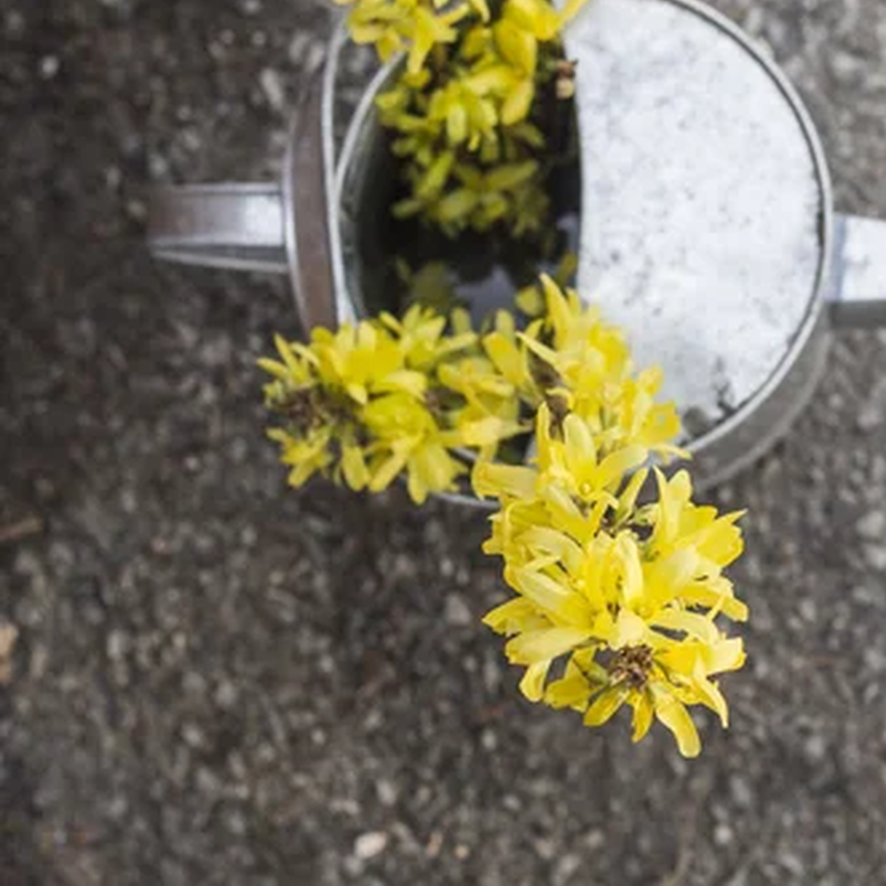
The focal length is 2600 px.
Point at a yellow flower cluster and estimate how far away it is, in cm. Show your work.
Pixel: (552, 509)
Edge pixels: (360, 322), (729, 670)
Size in pixels = sqrt((729 - 360)^2 + (670 - 322)^2) = 507 px
Actual size ≈ 14.2 cm
Distance = focal length * actual size / size in pixels = 2600 * 14.2 / 507 = 72.8 cm
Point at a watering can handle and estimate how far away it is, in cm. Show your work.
Pixel: (220, 226)
Edge pixels: (151, 220), (282, 231)
Size in pixels = sqrt((282 - 151)^2 + (231 - 220)^2) = 131 px
Actual size ≈ 4.3 cm
Distance = focal length * actual size / size in pixels = 2600 * 4.3 / 131 = 85.3 cm
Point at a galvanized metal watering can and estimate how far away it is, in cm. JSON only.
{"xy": [782, 242], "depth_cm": 83.9}
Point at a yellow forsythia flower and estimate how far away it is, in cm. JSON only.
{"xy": [443, 38], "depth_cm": 79.9}
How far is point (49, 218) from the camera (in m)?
1.055
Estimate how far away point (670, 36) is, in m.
0.848
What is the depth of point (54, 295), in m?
1.052
